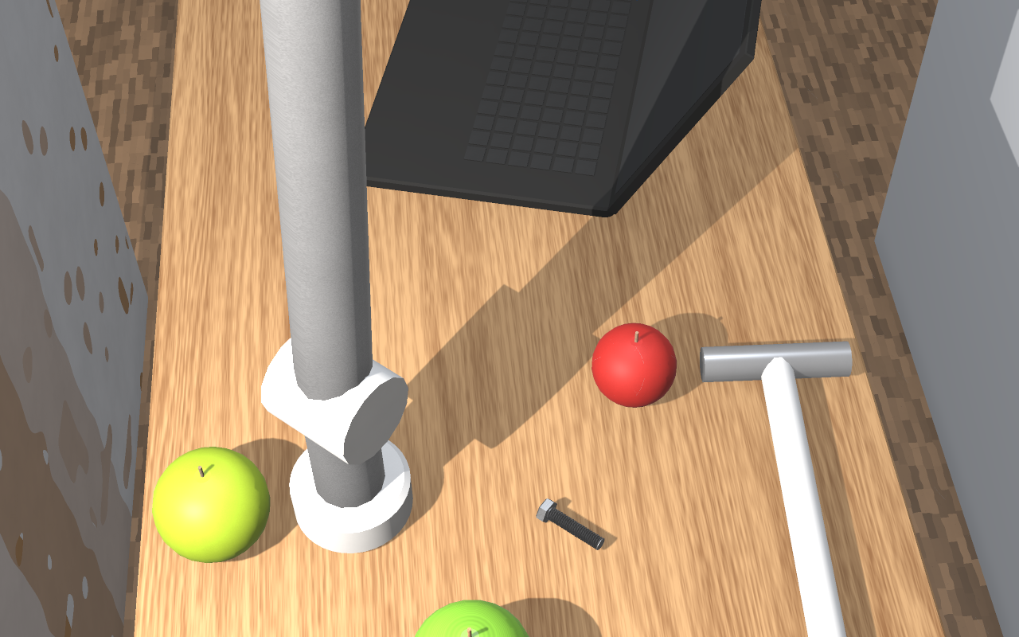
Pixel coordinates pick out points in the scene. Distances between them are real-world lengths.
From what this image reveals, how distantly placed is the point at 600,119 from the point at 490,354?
0.861 ft

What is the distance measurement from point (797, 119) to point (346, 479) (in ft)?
4.755

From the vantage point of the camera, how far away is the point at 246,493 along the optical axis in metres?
1.009

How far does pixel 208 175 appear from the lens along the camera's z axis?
1.281 m

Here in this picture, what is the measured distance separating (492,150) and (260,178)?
0.198 m

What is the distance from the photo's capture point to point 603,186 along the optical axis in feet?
4.102

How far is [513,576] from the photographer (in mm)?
1037

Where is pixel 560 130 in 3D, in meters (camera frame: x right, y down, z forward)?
(0.044, -0.162, 1.293)

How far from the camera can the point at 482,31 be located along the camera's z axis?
4.508 ft

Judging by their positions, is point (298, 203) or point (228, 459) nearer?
point (298, 203)

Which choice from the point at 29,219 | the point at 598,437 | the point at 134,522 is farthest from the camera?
the point at 134,522

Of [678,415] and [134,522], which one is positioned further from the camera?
[134,522]

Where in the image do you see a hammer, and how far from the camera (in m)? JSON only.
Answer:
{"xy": [793, 456], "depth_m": 1.066}

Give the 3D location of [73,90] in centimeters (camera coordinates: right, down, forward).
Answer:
(-50.1, -26.2, 173.1)

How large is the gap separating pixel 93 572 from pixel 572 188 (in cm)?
74.7

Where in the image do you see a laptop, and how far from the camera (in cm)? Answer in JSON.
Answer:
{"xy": [549, 96], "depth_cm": 131.8}

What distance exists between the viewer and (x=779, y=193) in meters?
1.260

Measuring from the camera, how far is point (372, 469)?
1014mm

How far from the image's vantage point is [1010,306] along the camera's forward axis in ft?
5.393
